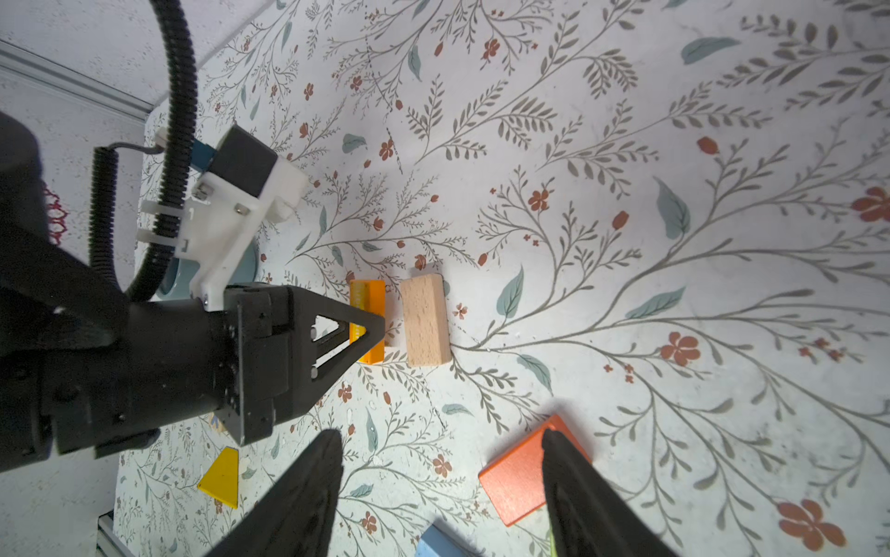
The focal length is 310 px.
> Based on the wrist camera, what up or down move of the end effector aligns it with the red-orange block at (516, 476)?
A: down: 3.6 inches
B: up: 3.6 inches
A
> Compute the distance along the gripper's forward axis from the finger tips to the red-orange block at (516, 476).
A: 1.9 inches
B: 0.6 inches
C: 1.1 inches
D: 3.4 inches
A
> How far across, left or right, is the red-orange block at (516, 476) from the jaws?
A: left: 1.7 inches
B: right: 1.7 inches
B
